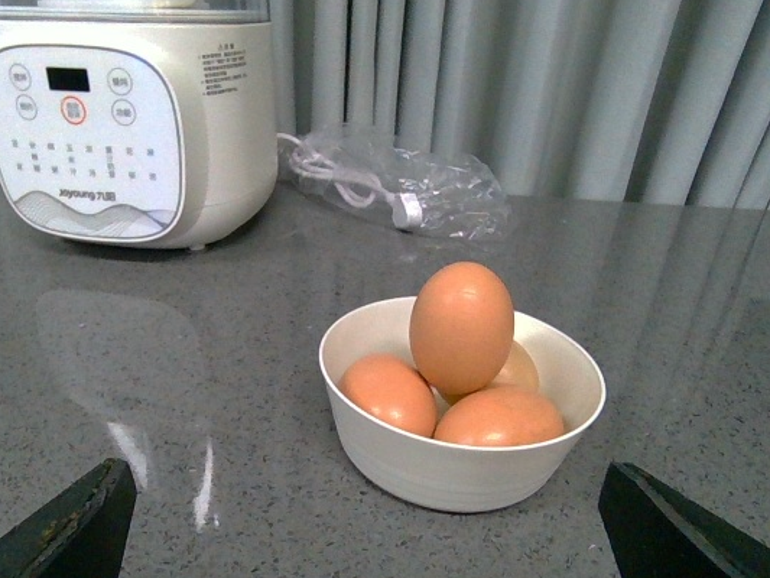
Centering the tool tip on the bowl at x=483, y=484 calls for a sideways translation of 2.2 inches to the right.
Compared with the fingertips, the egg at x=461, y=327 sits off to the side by 2.0 inches to the right.
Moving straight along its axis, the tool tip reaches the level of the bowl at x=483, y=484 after 3.2 inches.
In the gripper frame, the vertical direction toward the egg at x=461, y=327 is down.
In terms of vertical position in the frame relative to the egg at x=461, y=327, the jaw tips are further down.
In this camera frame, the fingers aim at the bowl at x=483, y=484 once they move down.
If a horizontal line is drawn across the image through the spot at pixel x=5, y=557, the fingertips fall above it.
